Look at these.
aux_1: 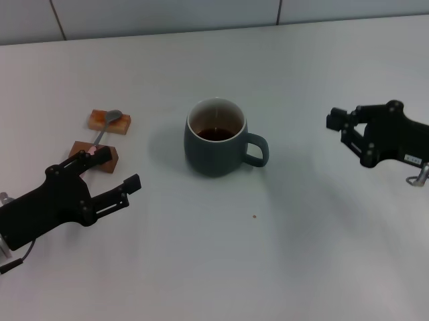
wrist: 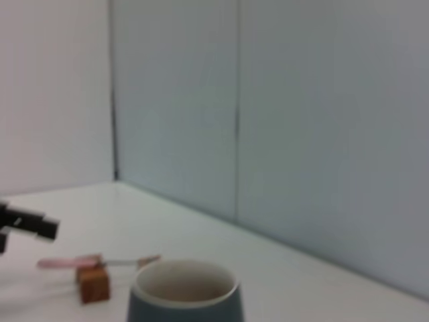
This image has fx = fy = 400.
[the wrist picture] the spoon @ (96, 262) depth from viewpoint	44.5 cm
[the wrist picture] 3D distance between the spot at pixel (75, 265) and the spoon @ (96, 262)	2.2 cm
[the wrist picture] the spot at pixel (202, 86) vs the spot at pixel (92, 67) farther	the spot at pixel (92, 67)
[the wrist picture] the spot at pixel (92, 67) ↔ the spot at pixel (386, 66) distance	63.4 cm
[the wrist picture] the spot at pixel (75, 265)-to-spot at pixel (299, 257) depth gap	13.1 cm
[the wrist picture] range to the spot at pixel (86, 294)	41.9 cm
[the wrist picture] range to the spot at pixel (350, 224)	52.5 cm
